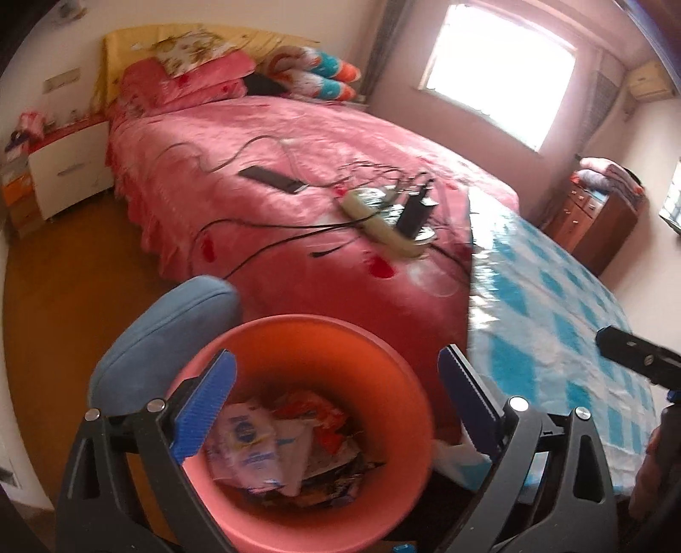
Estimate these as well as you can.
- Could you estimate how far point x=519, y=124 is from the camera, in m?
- That's 1.789m.
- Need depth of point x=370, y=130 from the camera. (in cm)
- Somewhere near 116.6cm.
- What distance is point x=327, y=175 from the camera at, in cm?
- It's 58.3cm away.
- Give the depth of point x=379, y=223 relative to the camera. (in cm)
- Roughly 42.1cm.
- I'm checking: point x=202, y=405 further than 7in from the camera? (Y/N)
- N
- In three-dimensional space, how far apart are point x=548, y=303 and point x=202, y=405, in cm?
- I get 37.1cm.
